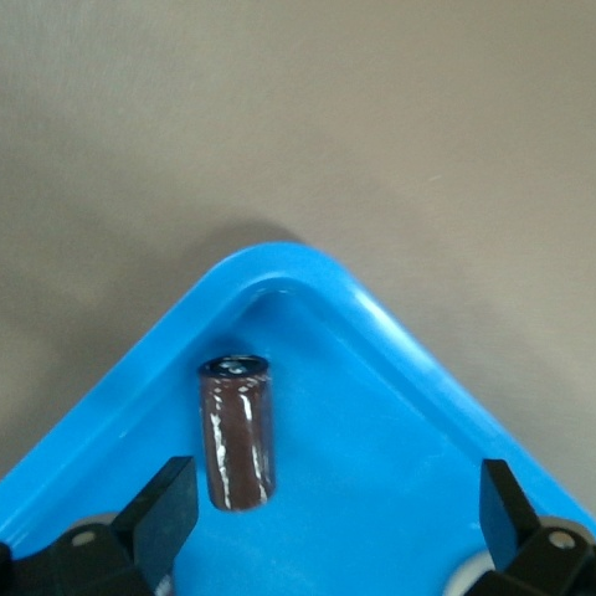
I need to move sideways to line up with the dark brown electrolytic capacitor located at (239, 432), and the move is 42 millimeters left.
